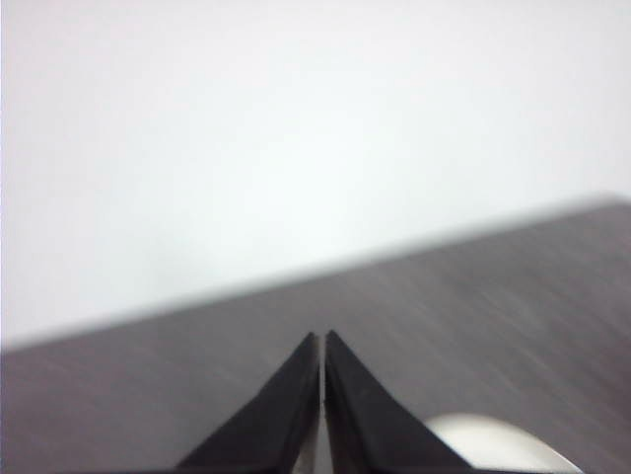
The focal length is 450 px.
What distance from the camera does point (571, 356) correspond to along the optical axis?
0.630m

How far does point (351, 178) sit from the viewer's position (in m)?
0.785

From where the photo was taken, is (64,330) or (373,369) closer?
(373,369)

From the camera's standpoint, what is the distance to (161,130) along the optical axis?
2.069 feet

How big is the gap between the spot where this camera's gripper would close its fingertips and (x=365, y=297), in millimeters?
647

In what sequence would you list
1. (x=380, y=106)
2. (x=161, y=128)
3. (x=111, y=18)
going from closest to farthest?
(x=111, y=18) < (x=161, y=128) < (x=380, y=106)

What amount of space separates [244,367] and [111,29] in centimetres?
46.8

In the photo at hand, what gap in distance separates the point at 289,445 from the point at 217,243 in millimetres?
689

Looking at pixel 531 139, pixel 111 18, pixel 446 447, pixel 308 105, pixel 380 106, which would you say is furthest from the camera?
pixel 531 139

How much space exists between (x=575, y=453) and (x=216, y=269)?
1.850ft

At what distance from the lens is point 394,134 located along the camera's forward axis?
2.558 ft

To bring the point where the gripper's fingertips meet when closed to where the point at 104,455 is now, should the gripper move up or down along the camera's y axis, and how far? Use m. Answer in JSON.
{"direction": "down", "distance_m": 0.217}

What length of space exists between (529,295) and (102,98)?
0.714m

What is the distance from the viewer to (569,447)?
0.505 m

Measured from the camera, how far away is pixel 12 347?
67.7cm

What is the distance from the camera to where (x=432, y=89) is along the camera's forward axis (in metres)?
0.767

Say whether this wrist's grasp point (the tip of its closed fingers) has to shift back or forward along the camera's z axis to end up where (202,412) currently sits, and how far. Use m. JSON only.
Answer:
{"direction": "forward", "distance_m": 0.435}

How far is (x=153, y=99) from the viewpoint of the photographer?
609 millimetres

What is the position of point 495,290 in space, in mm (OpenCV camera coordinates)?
(296, 91, 770)

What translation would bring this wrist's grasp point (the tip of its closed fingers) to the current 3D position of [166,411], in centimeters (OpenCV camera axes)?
(-19.6, 18.7, 43.8)

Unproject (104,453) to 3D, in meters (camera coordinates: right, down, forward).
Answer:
(-0.248, 0.245, 0.510)

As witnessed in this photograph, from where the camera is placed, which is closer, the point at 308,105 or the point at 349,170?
the point at 308,105

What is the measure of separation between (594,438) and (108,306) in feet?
2.275

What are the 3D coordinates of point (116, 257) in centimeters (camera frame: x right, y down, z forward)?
(-31.6, 3.0, 68.9)

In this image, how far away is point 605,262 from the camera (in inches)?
33.03

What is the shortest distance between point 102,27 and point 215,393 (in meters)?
0.479

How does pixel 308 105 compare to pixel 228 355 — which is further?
pixel 308 105
